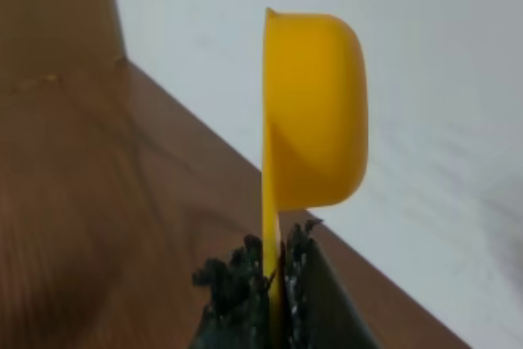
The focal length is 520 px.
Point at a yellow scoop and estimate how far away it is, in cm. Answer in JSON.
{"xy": [314, 66], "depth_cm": 10.0}
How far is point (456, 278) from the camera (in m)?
0.392
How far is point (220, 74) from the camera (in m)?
0.649
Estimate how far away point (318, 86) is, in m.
0.099
